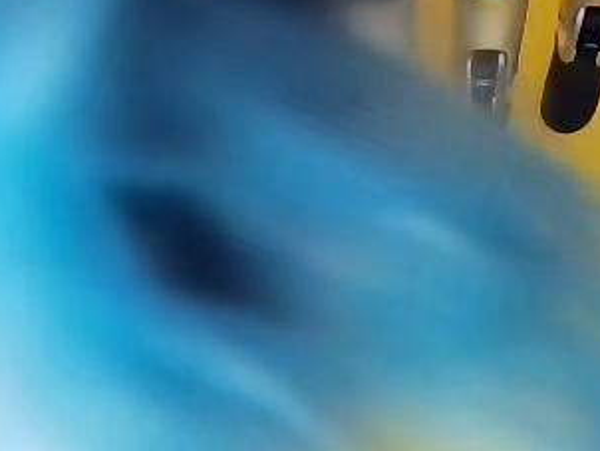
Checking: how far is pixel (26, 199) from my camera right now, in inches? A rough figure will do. Approx. 4in.
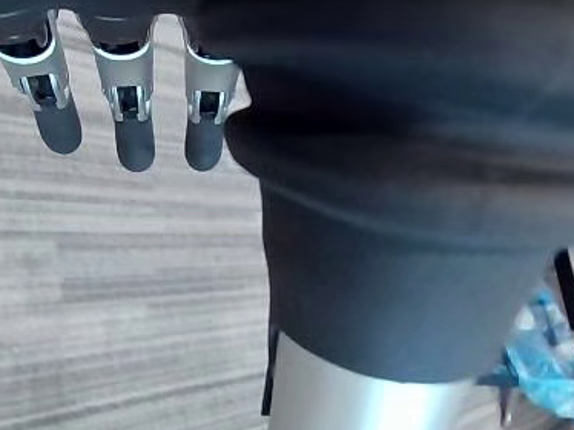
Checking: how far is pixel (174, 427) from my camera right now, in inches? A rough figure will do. Approx. 23in.
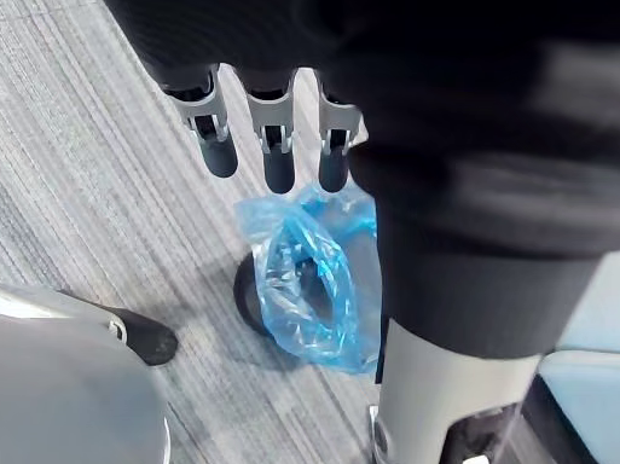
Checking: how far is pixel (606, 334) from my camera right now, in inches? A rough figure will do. Approx. 24in.
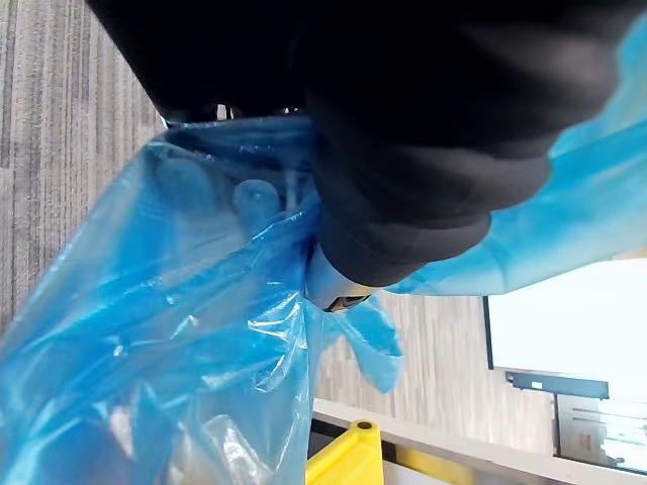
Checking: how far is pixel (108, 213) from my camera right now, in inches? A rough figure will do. Approx. 5in.
